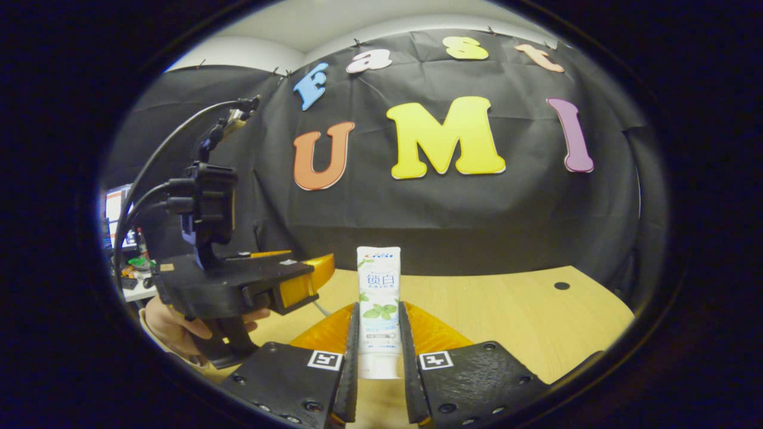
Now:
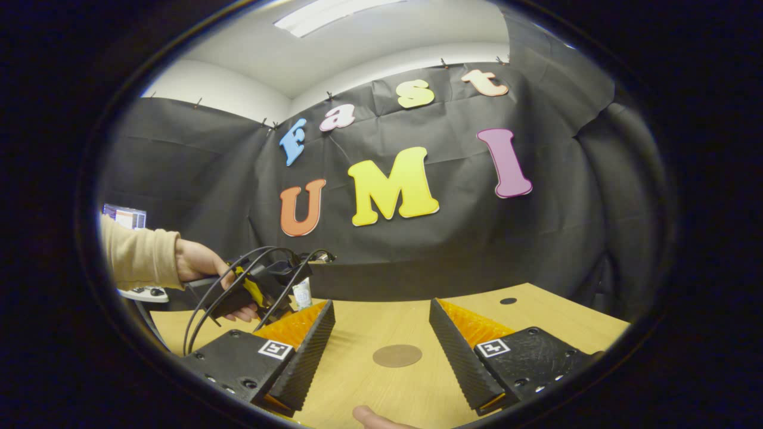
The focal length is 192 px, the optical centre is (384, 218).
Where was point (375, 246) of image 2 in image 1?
[423, 207]
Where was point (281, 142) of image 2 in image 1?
[296, 87]
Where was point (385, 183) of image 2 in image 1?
[439, 130]
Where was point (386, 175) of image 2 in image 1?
[439, 121]
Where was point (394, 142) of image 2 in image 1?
[447, 89]
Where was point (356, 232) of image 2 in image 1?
[395, 186]
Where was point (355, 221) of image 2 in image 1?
[395, 173]
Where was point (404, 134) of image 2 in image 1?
[458, 83]
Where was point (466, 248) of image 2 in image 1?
[529, 219]
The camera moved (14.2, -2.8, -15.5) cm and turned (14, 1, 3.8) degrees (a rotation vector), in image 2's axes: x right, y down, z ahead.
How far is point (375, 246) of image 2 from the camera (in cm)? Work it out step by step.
In image 1: (423, 207)
Lens distortion: small
Without the rotation = (423, 207) rotated by (-14, -1, -3.8) degrees = (421, 252)
Shift in x = 421 - 375 = 46 px
Pixels from centre = 421 - 384 = 37 px
Depth = (focal length * move right - pixels from centre * move ahead) / shift = (192 * 14.2 - 37 * (-15.5)) / 46 = (2726.4 - (-573.5)) / 46 = 3299.9 / 46 = 71.7 cm
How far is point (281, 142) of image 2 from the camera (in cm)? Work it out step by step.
In image 1: (296, 87)
Lens distortion: too large to triangulate
Depth: about 117.8 cm
